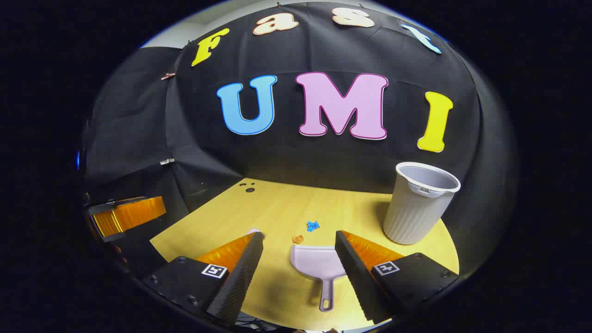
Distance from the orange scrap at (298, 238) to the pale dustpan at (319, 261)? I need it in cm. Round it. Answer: 11 centimeters
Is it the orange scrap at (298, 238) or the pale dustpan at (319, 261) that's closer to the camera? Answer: the pale dustpan
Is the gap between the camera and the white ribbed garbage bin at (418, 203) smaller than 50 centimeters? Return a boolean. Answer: true
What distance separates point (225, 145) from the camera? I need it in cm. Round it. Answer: 78 centimeters
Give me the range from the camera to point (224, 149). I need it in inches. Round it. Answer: 31 inches
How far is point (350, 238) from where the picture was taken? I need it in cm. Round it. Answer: 12 centimeters
